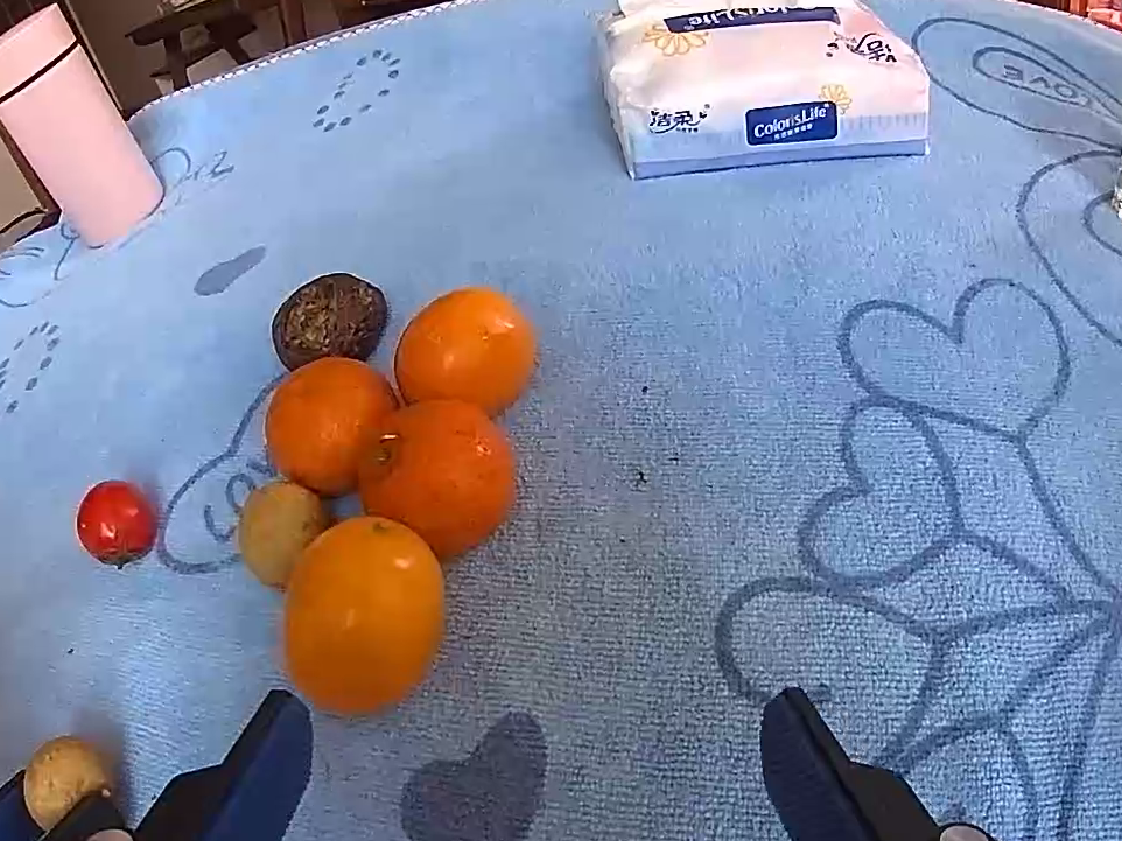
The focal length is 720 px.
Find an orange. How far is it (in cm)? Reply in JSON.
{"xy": [365, 584], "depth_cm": 14.2}
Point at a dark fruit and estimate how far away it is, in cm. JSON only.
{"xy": [334, 316], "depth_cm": 21.6}
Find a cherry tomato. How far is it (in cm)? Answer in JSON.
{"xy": [113, 516], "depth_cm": 19.6}
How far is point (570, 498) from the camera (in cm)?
18.2
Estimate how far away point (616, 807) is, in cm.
13.7
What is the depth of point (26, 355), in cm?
29.2
